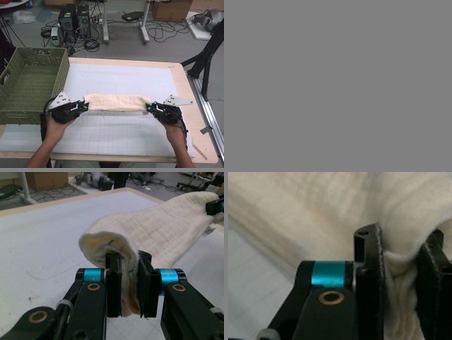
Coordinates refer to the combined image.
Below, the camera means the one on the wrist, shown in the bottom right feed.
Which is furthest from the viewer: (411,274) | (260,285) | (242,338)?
(260,285)

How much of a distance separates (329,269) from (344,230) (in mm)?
32

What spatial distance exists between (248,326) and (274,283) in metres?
0.036

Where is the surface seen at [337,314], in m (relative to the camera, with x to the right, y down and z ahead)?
(0.000, 0.012, 0.063)

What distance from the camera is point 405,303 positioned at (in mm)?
95

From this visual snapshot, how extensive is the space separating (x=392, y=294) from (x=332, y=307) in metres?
0.035

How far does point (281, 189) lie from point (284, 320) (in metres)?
0.072

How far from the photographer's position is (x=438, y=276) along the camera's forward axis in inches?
2.92

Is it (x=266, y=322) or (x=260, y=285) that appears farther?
(x=260, y=285)

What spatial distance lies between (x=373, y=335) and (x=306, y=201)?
62mm

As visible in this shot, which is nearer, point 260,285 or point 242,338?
point 242,338

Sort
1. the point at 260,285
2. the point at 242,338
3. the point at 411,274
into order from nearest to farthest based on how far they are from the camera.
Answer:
the point at 411,274, the point at 242,338, the point at 260,285

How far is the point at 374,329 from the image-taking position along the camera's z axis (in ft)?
0.264

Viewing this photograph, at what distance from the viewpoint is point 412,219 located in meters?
0.091

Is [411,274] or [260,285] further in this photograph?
[260,285]

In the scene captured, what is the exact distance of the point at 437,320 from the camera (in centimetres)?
7.7

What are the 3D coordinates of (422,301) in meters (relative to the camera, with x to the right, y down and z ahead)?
(0.024, 0.013, 0.088)

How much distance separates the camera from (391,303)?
0.096 metres

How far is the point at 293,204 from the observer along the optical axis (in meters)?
0.123

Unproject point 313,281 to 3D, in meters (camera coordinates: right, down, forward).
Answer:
(-0.007, 0.006, 0.081)

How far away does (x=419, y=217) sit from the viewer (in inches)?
3.53

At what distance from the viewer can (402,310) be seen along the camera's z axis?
0.095 m
